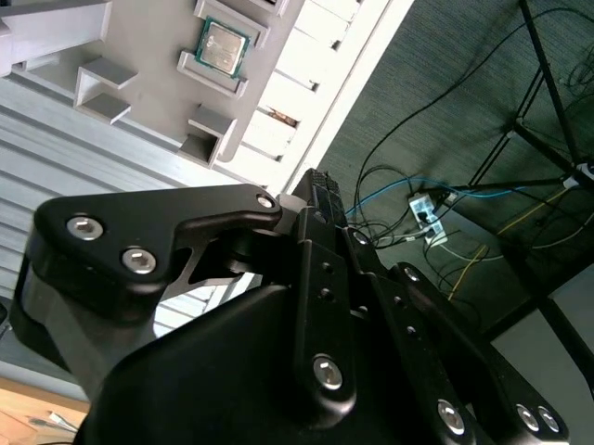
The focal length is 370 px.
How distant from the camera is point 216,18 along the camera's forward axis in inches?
11.60

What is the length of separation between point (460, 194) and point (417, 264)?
1.365ft

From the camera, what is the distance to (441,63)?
3.639ft

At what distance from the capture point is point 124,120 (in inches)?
14.34

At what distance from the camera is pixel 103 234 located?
74mm

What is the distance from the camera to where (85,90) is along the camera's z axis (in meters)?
0.310

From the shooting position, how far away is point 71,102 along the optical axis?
356 mm

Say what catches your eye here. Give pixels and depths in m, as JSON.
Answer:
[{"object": "cpu", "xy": [224, 48], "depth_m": 0.303}]

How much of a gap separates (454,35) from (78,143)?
1.077m

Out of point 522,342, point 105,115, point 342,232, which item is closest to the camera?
point 342,232

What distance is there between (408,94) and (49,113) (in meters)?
1.047

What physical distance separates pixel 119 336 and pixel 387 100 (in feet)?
4.036

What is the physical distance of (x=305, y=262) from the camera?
0.092 metres

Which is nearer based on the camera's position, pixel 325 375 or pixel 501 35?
pixel 325 375

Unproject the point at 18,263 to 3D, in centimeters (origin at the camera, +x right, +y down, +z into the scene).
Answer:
(-36.9, 5.8, 48.2)

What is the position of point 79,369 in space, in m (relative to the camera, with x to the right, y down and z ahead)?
(-0.040, 0.027, 0.067)

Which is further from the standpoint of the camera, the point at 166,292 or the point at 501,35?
the point at 501,35

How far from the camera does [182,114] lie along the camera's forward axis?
1.148 ft
